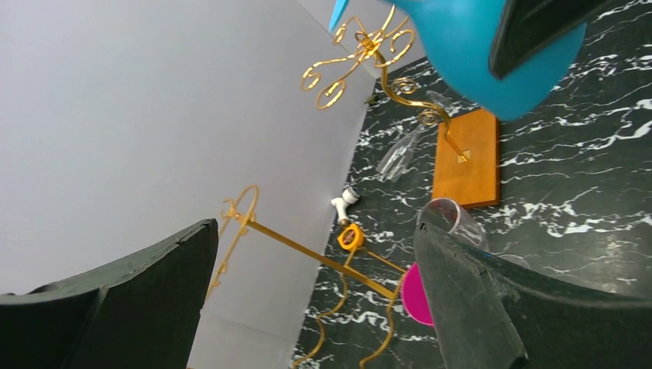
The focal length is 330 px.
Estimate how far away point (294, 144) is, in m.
0.83
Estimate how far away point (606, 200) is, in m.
0.45
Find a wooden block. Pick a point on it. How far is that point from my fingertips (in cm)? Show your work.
Where the fingertips would meet: pixel (314, 227), depth ≈ 14.9 cm
Wooden block: pixel (467, 180), depth ≈ 60.7 cm
Ahead = object depth − fingertip depth = 60.7 − 14.9 = 45.8 cm
Right of the fingertips ≈ 27.3 cm
Down from the fingertips ≈ -3.1 cm
Straight-line distance = √(ahead² + right² + down²) = √(45.8² + 27.3² + (-3.1)²) = 53.4 cm
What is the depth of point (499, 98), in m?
0.26
